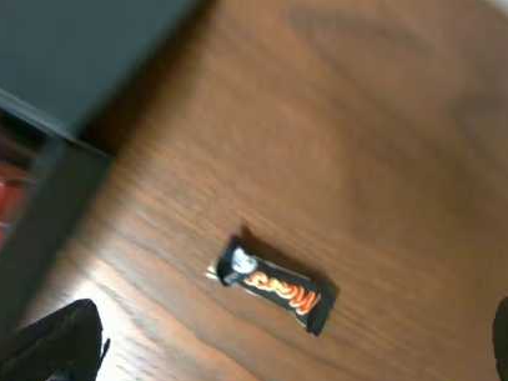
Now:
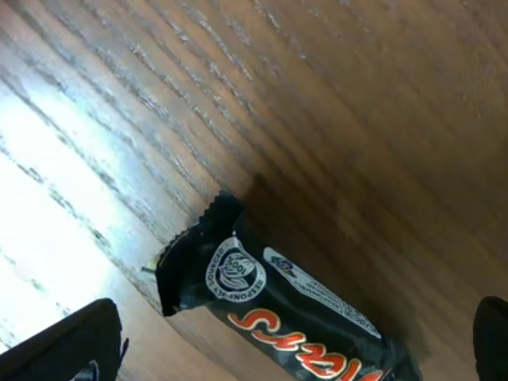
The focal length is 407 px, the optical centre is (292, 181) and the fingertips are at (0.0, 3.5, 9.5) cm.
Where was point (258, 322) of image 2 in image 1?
[257, 278]
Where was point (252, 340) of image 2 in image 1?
[256, 289]
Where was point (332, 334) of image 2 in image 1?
[287, 277]
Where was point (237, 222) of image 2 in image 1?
[239, 245]
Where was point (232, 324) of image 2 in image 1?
[246, 284]
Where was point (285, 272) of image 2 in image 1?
[263, 261]
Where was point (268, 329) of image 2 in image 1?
[261, 280]
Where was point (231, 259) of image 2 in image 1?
[240, 257]
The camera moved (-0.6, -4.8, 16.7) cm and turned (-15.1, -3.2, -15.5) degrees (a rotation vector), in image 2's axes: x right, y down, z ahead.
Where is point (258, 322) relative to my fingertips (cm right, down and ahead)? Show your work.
Same point in image 1: (257, 278)
Lens distortion: small
With the camera's turn undone = (257, 278) rotated by (15.1, 3.2, 15.5) degrees = (271, 161)
Disparity in y = 161 - 322 = -161 px
Pixels from centre = 161 - 181 = -20 px
Depth = (focal length * move down - pixels from centre * move ahead) / disparity = (407 * (-4.8) - (-20) * 16.7) / (-161) = (-1953.6 - (-334)) / (-161) = -1619.6 / (-161) = 10.1 cm
Right of the camera = (x - centre x) * depth / focal length = (258 - 292) * 10.1 / 407 = -0.8 cm
Down from the camera = (y - centre y) * depth / focal length = (322 - 181) * 10.1 / 407 = 3.5 cm
Offset = (right, down, depth) - fingertips = (-0.8, 3.5, 10.1) - (0.0, 3.5, 9.5) = (-0.8, 0.0, 0.6) cm
Between the fingers? maybe
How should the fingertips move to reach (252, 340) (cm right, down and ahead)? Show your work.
Same point in image 1: (256, 289)
Lens distortion: small
With the camera's turn undone = (256, 289) rotated by (15.1, 3.2, 15.5) degrees = (267, 170)
Disparity in y = 170 - 340 = -170 px
Pixels from centre = 170 - 181 = -11 px
Depth = (focal length * move down - pixels from centre * move ahead) / disparity = (407 * (-4.8) - (-11) * 16.7) / (-170) = (-1953.6 - (-183.7)) / (-170) = -1769.9 / (-170) = 10.4 cm
Right of the camera = (x - centre x) * depth / focal length = (252 - 292) * 10.4 / 407 = -1.0 cm
Down from the camera = (y - centre y) * depth / focal length = (340 - 181) * 10.4 / 407 = 4.1 cm
Offset = (right, down, depth) - fingertips = (-1.0, 4.1, 10.4) - (0.0, 3.5, 9.5) = (-1.0, 0.6, 0.9) cm
Between the fingers? maybe
